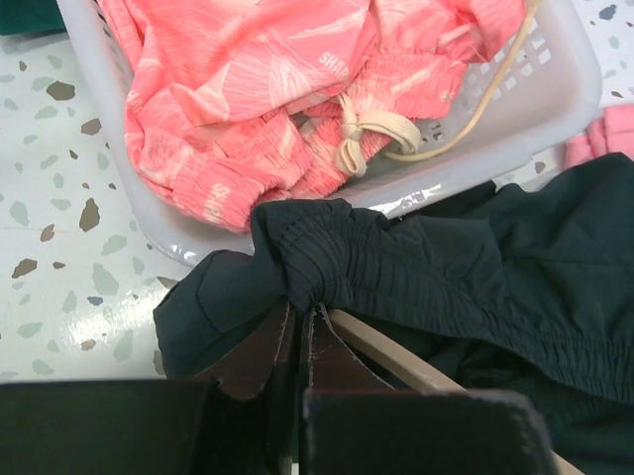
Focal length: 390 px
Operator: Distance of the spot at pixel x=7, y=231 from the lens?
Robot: 282 mm
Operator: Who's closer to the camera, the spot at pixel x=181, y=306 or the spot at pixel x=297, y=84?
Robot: the spot at pixel x=181, y=306
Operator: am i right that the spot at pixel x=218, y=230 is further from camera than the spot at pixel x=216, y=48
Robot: no
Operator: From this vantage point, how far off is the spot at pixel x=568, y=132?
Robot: 211 mm
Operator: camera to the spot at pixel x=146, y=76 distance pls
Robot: 205 mm
